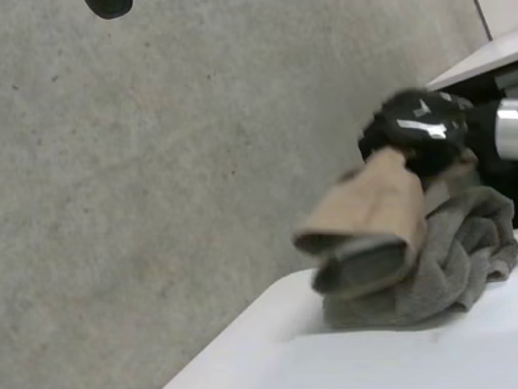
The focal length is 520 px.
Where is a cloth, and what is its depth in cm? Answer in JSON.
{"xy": [471, 251], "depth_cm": 60.0}
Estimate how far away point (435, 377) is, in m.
0.472
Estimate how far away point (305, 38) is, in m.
1.246
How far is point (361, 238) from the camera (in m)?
0.538
